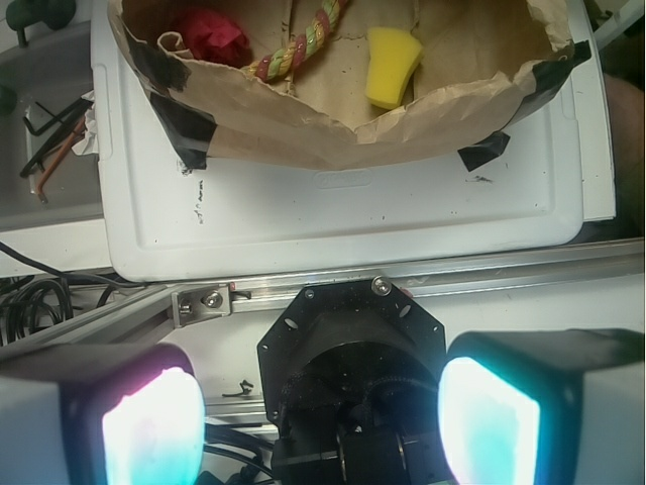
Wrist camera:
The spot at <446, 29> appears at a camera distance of 27.4 centimeters.
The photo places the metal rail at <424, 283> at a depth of 29.7 centimeters.
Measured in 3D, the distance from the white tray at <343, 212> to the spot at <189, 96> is 16.9 centimeters.
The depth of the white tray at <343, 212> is 29.8 centimeters.
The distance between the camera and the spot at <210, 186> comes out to 30.4 centimeters.
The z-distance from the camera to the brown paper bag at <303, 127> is 15.4 centimeters.
